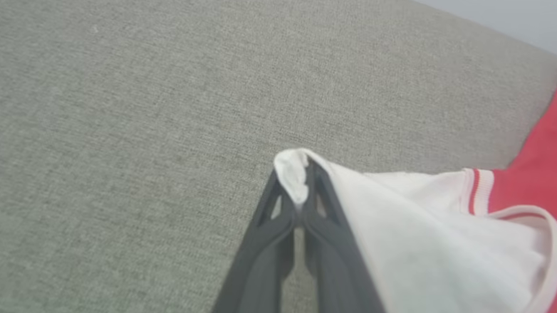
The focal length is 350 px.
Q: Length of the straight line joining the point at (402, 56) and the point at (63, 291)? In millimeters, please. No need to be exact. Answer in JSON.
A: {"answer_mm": 255}
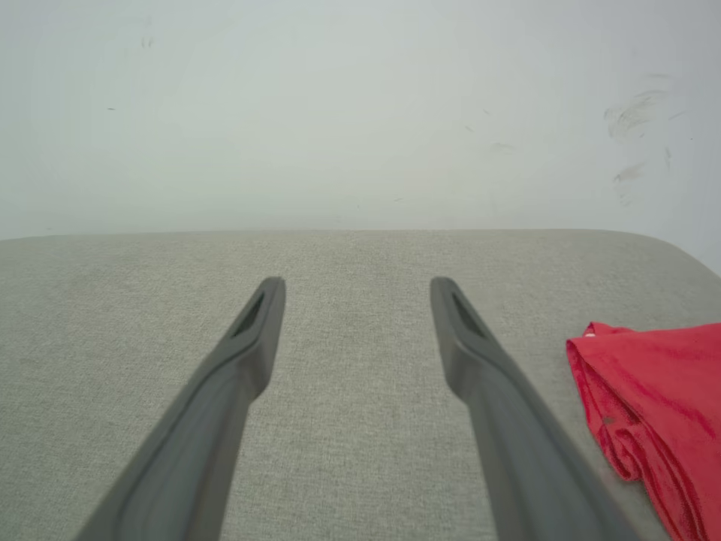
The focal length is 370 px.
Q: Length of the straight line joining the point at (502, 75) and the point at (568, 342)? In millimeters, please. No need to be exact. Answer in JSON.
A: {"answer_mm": 424}
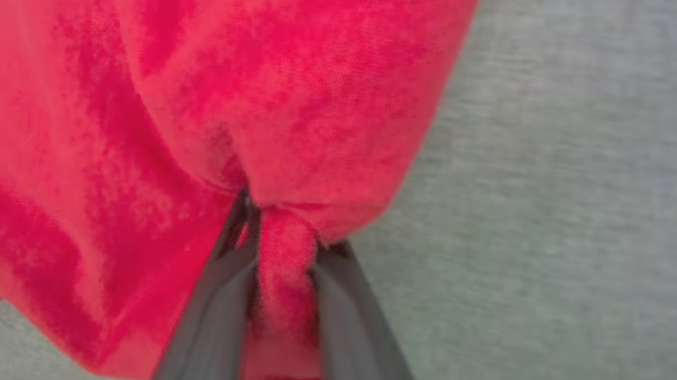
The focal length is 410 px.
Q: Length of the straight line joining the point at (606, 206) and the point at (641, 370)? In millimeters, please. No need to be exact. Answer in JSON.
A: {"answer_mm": 45}
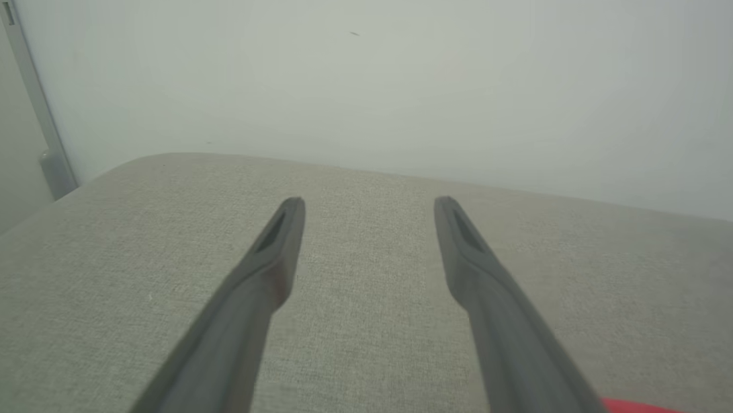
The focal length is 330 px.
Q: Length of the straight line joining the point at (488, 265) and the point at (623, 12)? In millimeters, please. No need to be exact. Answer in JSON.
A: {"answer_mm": 602}
